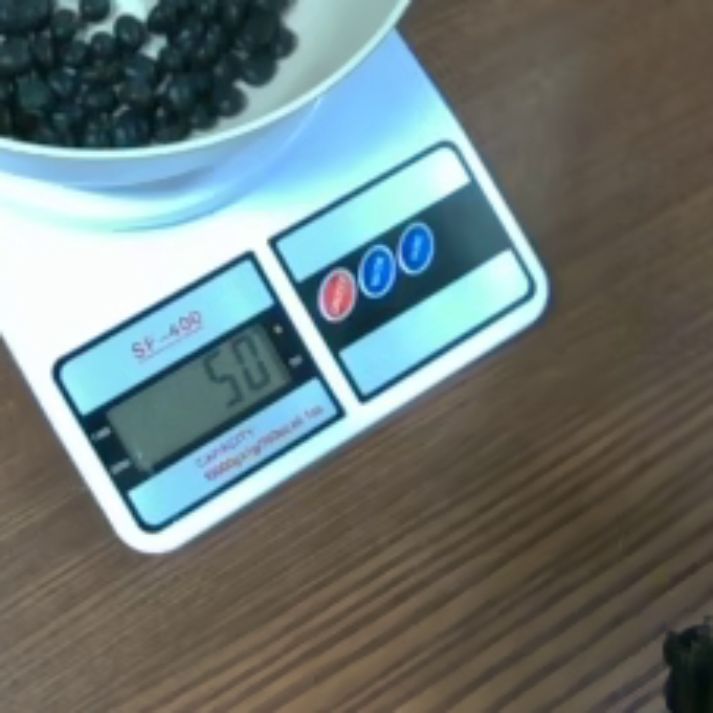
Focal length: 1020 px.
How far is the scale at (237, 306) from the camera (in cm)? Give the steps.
Real size ~ 15.0 cm
Edges: (5, 339), (436, 91)
Size in pixels = sqrt((436 - 5)**2 + (339 - 91)**2) = 497 px
Distance from the camera = focal length * real size / size in pixels = 1020 * 15.0 / 497 = 30.8 cm
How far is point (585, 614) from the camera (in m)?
0.31
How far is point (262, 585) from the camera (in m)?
0.30
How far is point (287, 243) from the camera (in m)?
0.30
